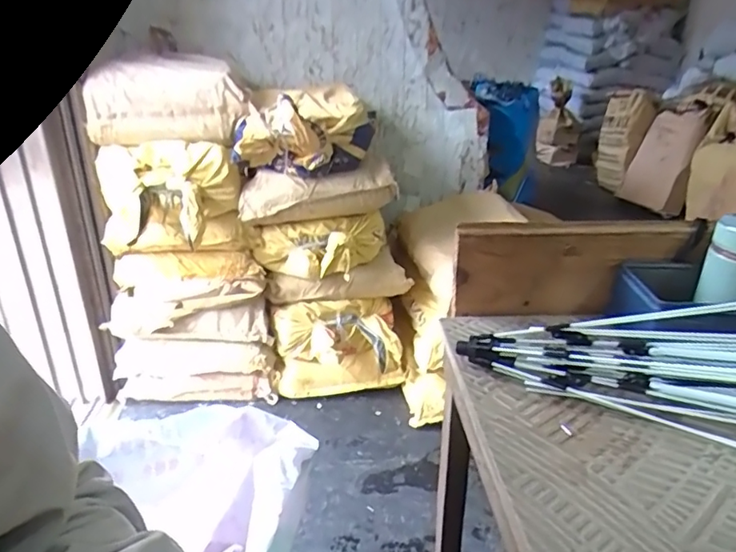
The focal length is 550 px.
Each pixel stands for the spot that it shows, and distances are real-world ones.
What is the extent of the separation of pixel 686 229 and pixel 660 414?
0.22 m

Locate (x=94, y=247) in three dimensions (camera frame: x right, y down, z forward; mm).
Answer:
(-795, -82, 1604)

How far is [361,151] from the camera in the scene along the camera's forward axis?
1560 mm

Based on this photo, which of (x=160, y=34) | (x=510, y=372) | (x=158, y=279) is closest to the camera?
(x=510, y=372)

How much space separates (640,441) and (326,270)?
1.28 m

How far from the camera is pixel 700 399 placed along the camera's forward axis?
41.8 centimetres

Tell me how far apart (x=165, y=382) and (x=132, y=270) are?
14.44 inches

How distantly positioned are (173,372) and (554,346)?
1489 mm

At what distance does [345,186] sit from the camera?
159.1 cm

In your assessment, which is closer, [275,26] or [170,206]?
[170,206]

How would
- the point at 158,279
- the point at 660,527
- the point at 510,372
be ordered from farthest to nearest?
the point at 158,279 → the point at 510,372 → the point at 660,527

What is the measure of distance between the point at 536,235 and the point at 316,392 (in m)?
1.31

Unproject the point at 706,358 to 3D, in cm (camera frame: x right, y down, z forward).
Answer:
(26.1, 6.3, 42.6)

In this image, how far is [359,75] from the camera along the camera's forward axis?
2009 mm

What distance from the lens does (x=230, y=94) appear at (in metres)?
1.48

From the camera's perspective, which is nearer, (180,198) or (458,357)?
(458,357)

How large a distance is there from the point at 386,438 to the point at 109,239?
984 mm

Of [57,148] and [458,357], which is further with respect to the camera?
[57,148]

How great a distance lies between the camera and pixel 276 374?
1.76 metres

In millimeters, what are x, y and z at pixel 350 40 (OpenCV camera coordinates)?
(-65, -852, 1999)

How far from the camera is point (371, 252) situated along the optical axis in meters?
1.75

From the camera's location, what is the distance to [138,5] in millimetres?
1897

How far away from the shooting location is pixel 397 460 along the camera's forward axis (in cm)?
156.1
